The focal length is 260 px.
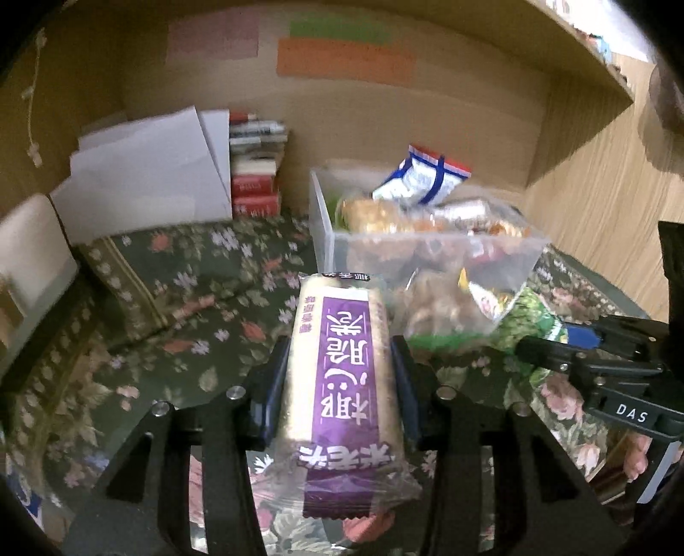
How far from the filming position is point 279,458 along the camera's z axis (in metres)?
0.069

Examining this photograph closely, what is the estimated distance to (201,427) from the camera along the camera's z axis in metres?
0.062

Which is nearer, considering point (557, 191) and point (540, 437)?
point (540, 437)

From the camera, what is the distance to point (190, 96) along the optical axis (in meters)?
0.273

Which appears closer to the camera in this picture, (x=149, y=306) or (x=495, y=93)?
(x=149, y=306)

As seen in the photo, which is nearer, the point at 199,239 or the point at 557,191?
the point at 199,239

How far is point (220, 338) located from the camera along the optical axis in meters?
0.176

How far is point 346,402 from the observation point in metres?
0.083

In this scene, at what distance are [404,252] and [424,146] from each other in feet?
0.972

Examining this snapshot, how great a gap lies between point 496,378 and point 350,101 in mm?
396

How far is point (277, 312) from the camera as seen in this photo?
0.707 feet

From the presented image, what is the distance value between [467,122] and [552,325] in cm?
38.5

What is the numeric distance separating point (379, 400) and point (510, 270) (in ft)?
0.786

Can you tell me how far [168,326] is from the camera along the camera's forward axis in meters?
0.179

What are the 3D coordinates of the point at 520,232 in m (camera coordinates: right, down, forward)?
(0.215, -0.053, 0.261)

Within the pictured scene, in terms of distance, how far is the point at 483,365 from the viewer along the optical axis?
0.594 ft

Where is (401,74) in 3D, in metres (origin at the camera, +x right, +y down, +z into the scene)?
(0.091, -0.311, 0.308)

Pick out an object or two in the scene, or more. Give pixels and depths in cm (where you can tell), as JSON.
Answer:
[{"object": "purple-labelled rice cracker pack", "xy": [342, 367], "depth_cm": 9.4}, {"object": "clear plastic bin", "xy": [427, 252]}]
